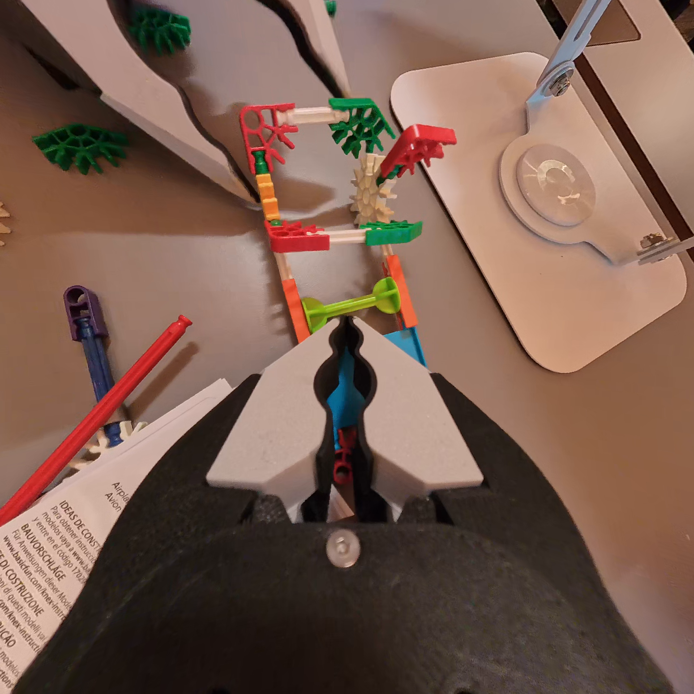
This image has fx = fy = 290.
distance from camera to the red rod located at column 101, row 406 in inches? Leave out the unit.
4.4
Depth reading at the grey table located at column 150, row 262 in inches? Leave out the unit.
5.5
Tell me the depth offset from the small red connector located at column 343, row 456 to point column 357, row 265. [inches] Leave out the unit.
1.0
Which is closer to where the photo was taken from, the printed booklet located at column 56, row 526 or point column 513, row 316?
printed booklet located at column 56, row 526
From the camera, how far is point column 633, row 470 in inches? Leave out the unit.
7.0
What's the distance to point column 328, row 1 from the camera position in inches? Leave out the unit.
7.6
